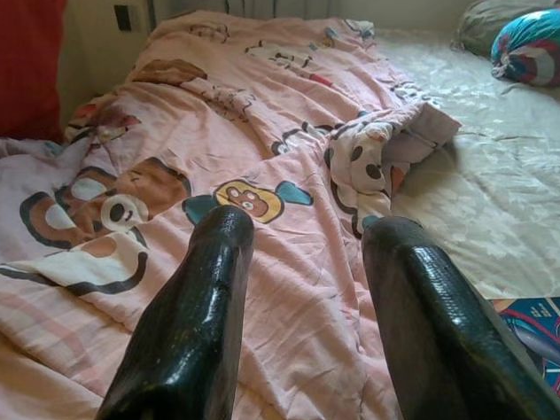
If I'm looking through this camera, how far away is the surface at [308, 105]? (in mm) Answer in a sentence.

Measured from the camera, the surface at [308, 105] is 695 mm away.

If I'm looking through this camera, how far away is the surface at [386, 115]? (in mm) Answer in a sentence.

Measured from the camera, the surface at [386, 115] is 504 mm away.

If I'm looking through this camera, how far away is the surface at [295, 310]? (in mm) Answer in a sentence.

Measured from the camera, the surface at [295, 310] is 302 mm away.

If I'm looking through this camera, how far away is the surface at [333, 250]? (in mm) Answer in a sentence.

Measured from the camera, the surface at [333, 250] is 371 mm away.

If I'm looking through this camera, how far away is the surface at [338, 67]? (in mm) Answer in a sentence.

Measured from the camera, the surface at [338, 67] is 913 mm away.

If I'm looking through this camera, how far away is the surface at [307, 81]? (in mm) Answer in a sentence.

Measured from the camera, the surface at [307, 81] is 767 mm away.

